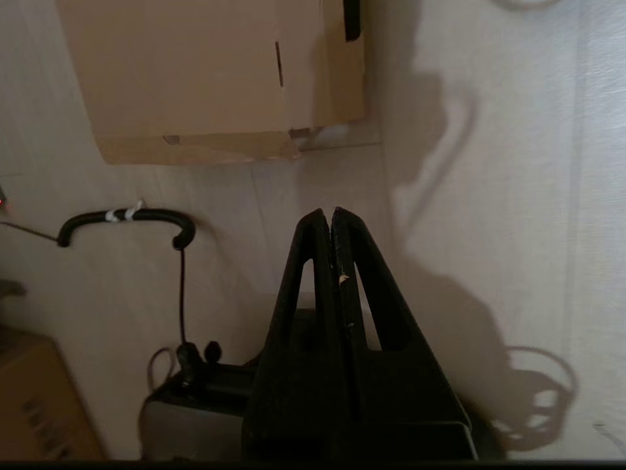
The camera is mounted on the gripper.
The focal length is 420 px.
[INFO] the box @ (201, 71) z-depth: 438 mm
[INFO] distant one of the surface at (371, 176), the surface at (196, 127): The surface at (371, 176)
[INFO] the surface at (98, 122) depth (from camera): 538 mm
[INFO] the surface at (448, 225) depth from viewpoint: 536 mm
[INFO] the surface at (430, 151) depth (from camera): 508 mm
